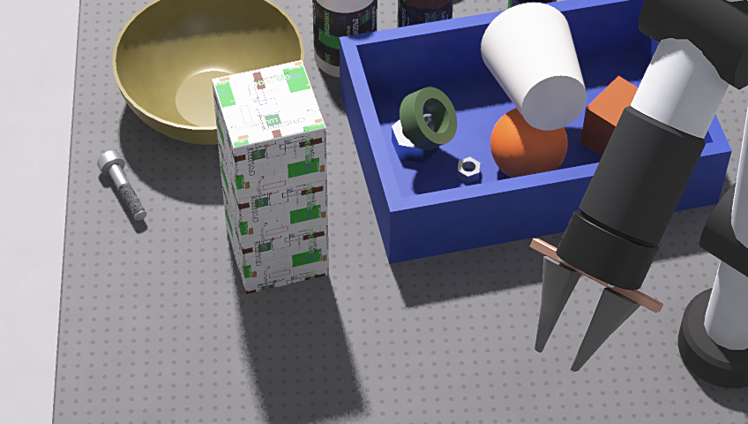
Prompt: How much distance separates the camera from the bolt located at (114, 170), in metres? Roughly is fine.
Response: 1.6 metres

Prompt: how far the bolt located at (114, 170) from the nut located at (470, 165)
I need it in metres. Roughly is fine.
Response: 0.3 metres

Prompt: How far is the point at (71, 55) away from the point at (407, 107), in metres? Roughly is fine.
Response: 1.4 metres

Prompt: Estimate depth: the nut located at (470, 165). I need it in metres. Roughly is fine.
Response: 1.6 metres

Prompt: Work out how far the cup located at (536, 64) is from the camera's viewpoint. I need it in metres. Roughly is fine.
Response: 1.5 metres

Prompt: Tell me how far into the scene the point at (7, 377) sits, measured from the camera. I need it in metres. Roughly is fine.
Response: 2.5 metres

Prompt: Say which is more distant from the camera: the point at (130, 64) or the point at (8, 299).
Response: the point at (8, 299)

